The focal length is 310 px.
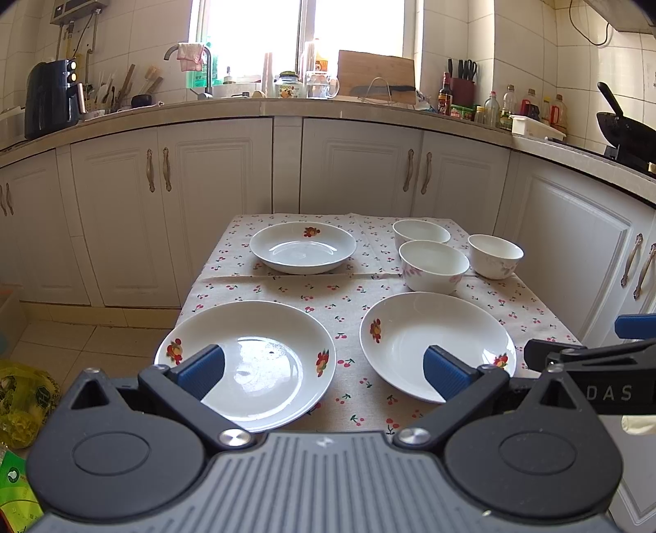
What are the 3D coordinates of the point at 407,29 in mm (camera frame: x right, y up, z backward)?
(412, 1223, -1111)

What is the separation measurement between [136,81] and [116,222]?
2.412ft

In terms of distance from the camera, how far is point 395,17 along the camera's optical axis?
42.77 inches

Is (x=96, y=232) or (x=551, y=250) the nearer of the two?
(x=551, y=250)

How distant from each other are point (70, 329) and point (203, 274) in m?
1.141

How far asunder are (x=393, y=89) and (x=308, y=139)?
590 mm

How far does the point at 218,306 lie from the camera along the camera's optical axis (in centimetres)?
34.3

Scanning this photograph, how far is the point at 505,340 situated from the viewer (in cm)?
30.4

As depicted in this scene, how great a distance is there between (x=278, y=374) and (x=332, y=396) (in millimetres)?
59

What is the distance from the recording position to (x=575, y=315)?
657 mm

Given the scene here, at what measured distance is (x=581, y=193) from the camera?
61.0 centimetres

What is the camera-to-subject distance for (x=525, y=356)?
0.152m

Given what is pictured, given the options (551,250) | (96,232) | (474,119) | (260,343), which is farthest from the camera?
(474,119)

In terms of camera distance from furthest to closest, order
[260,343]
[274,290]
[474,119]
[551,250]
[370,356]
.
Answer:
[474,119] > [551,250] > [274,290] > [260,343] > [370,356]

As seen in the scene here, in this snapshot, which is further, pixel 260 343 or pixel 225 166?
pixel 225 166

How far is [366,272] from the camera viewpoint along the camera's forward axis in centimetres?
49.5

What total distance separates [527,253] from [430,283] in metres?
0.735

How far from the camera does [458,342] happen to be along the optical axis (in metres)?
0.337

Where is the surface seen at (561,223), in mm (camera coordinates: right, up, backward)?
(714, 156, -707)

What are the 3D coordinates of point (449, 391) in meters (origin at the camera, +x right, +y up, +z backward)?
(0.049, -0.046, -0.107)

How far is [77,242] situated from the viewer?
2.899 ft

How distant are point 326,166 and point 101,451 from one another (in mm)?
929

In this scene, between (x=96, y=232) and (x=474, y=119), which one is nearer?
(x=96, y=232)
